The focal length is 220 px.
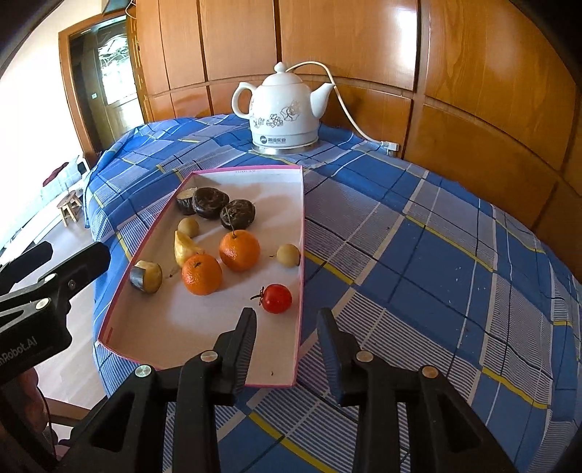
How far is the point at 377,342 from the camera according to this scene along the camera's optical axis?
0.178 m

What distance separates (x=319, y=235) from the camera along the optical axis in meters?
0.266

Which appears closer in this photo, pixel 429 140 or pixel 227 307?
pixel 227 307

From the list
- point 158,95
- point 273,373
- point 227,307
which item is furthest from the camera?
point 158,95

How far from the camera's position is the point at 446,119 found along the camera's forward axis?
1.038 ft

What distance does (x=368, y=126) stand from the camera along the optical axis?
1.498 ft

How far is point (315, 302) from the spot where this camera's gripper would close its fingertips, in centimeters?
8.2

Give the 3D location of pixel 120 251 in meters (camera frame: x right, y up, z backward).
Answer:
(-0.243, 0.004, -0.262)

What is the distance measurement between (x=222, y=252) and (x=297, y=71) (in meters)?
0.555

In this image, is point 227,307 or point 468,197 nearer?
point 227,307

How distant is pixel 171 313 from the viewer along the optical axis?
19.7cm

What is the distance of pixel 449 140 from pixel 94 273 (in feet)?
1.915

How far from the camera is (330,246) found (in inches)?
10.05

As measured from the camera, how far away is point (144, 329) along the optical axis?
184 millimetres

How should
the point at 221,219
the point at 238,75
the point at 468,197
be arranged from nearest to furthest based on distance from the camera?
the point at 221,219 < the point at 468,197 < the point at 238,75

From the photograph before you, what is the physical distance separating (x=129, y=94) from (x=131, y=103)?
0.193 metres

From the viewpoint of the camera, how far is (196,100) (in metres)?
0.765

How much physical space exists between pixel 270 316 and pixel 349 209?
0.623 ft

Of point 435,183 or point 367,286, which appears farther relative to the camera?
point 435,183

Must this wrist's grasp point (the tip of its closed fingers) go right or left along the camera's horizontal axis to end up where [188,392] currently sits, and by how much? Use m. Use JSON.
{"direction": "left", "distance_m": 0.032}

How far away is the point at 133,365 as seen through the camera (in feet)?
0.526

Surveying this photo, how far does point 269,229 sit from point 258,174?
0.385 ft

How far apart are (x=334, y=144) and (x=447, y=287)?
0.397m

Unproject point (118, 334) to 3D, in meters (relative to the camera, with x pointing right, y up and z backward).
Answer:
(-0.171, -0.082, -0.170)

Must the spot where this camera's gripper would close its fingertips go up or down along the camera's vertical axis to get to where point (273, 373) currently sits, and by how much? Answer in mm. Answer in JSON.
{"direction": "down", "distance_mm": 59}

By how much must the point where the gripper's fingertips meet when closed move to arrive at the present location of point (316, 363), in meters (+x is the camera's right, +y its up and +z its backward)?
(0.023, -0.053, -0.038)

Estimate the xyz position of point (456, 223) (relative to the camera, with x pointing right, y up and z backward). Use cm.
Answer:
(27.6, 5.0, -28.5)
